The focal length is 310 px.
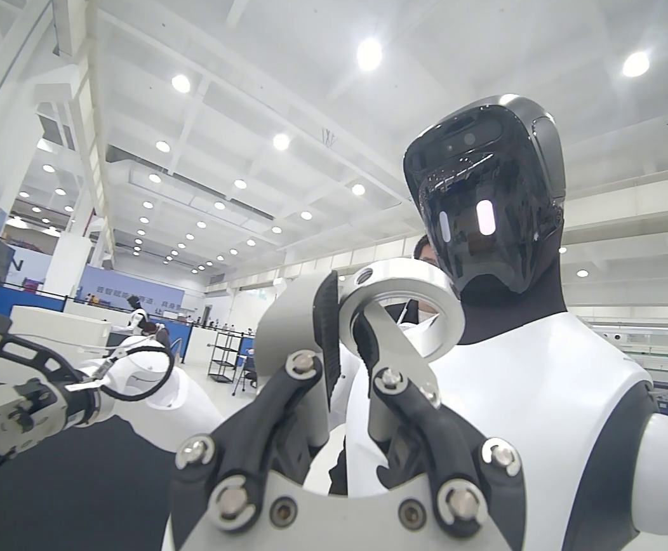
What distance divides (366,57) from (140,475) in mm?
5258

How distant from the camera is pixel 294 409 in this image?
3.08 inches

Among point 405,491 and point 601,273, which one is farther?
point 601,273

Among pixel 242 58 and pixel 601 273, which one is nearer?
pixel 242 58

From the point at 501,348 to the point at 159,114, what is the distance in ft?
23.673

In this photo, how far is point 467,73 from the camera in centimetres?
437.6

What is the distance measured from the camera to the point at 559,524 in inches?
7.08

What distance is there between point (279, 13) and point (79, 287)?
21.147 feet

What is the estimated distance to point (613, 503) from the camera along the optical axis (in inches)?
7.27

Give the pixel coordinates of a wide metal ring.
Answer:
(405, 270)

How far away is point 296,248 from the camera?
8552 mm

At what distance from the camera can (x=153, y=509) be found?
2.802 feet

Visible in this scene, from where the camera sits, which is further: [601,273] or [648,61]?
[601,273]

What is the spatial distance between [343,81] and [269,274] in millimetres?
4829

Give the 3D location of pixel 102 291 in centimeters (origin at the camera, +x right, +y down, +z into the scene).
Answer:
(-511.1, 34.9, 671.2)

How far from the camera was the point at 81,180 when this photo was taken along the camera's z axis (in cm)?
695.1

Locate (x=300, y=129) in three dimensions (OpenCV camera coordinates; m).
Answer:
(-0.577, -2.539, 5.473)

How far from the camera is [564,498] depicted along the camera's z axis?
0.182 metres
